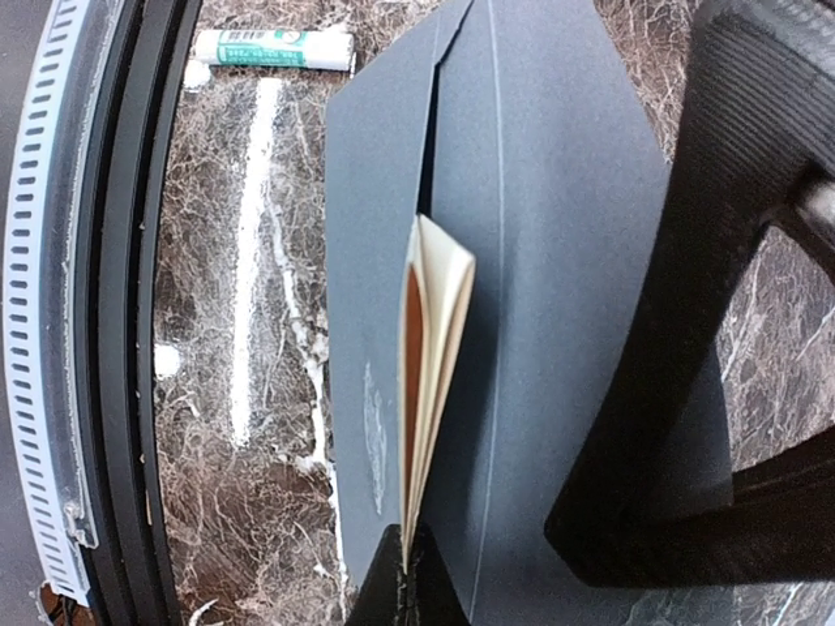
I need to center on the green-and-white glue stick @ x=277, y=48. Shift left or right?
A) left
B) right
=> A
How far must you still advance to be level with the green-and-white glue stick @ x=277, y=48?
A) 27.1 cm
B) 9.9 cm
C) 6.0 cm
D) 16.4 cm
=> D
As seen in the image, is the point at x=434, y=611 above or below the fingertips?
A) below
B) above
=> A
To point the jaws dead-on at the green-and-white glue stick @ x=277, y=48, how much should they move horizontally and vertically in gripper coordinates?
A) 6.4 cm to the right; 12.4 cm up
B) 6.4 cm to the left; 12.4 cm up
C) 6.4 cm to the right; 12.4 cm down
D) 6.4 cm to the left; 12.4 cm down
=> B
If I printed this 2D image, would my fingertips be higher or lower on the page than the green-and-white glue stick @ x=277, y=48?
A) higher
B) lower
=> B
